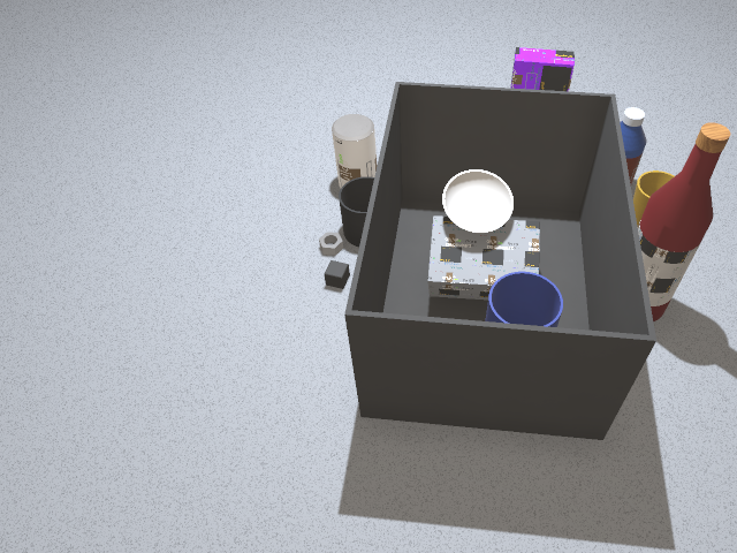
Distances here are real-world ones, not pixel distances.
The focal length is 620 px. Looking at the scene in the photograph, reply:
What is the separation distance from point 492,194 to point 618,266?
22.3cm

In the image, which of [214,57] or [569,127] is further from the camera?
[214,57]

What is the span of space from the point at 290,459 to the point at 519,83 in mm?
658

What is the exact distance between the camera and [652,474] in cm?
70.7

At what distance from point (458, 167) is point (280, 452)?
49.3 centimetres

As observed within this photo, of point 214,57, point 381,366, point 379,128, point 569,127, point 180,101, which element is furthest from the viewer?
point 214,57

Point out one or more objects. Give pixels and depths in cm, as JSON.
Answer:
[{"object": "box", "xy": [479, 257], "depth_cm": 83.5}, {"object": "cube", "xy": [336, 274], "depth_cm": 89.6}, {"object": "bowl", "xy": [478, 201], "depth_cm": 86.1}, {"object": "can", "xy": [354, 148], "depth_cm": 95.4}]

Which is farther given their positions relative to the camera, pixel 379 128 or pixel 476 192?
pixel 379 128

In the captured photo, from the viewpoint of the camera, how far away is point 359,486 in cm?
72.5

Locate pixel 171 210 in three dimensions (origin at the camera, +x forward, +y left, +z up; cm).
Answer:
(104.1, 32.1, 10.9)

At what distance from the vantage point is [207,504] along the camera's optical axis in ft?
2.384

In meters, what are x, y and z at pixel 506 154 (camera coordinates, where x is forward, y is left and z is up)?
(0.917, -0.207, 0.183)

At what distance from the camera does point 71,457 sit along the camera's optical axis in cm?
77.6

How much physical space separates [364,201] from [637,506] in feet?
1.900

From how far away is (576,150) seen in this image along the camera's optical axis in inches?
35.02

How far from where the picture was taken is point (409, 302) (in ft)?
2.909

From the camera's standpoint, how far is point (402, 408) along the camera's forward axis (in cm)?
74.8

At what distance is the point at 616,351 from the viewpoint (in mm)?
591
